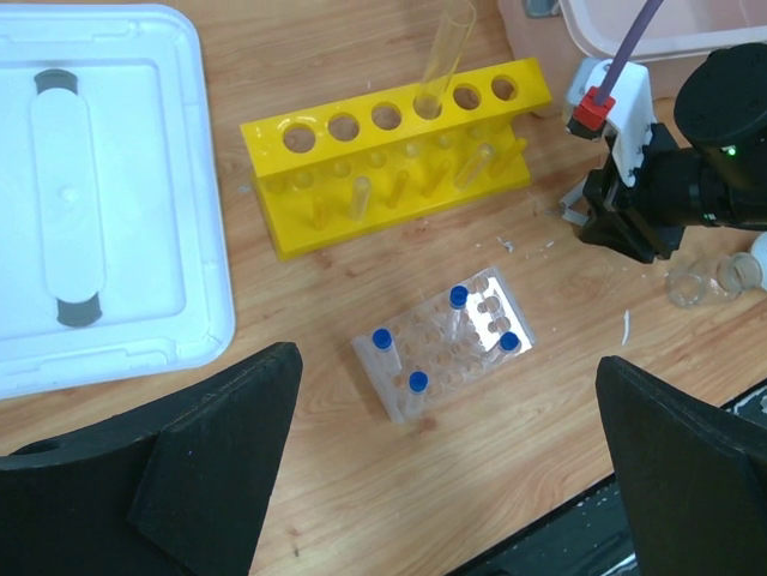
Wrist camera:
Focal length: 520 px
<question>Which side of the yellow tube rack near (355, 143) is the white lid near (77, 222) on in the image, left or right?
A. right B. left</question>
<answer>B</answer>
<question>If the camera-carrying gripper advances 0.1 meters, do the fingertips travel past the point even with the yellow tube rack near (355, 143)?
A. No B. Yes</question>
<answer>A</answer>
<question>Does pushing the gripper 0.08 meters ahead make its fingertips overshoot the white lid?
A. Yes B. No</question>
<answer>B</answer>
